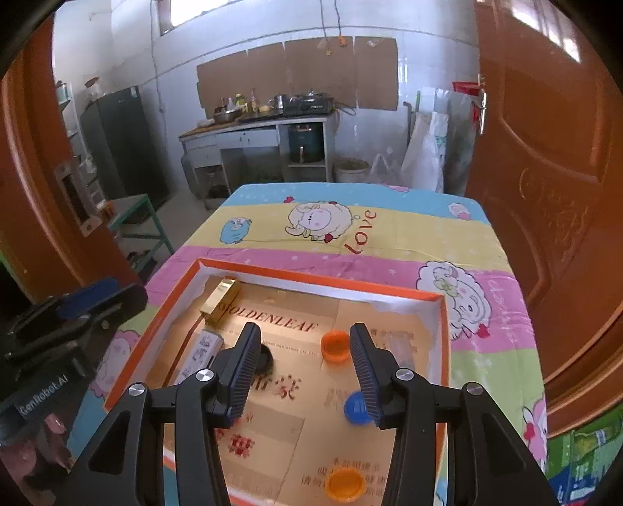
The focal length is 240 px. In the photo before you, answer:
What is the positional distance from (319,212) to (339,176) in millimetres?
1473

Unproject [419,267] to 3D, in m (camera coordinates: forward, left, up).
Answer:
(0.293, -0.147, -0.002)

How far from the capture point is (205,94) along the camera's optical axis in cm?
171.7

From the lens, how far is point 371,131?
5.561 feet

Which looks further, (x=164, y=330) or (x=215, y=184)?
(x=215, y=184)

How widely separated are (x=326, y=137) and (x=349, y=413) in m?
1.62

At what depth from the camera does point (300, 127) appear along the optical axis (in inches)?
58.38

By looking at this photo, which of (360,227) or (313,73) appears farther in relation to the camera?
(313,73)

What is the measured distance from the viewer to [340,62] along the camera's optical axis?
1.37 metres

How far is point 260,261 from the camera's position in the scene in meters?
0.33

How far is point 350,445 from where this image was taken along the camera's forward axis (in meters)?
0.15

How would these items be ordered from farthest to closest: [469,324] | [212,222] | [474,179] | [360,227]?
1. [474,179]
2. [212,222]
3. [360,227]
4. [469,324]

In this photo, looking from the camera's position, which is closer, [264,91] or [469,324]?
[469,324]

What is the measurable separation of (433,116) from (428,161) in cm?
27.1

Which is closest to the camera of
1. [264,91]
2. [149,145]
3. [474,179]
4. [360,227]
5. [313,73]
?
[360,227]

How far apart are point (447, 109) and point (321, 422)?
219.8 cm

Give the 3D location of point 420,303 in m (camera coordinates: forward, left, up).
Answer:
(0.227, -0.117, -0.038)

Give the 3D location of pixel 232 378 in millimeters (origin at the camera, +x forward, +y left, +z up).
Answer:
(77, 27, -40)

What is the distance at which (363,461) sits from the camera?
142mm

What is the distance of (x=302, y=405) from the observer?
0.18 m

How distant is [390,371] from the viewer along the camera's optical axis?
0.261 feet

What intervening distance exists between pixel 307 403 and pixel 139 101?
2.98 meters

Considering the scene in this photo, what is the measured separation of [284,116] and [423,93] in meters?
1.16
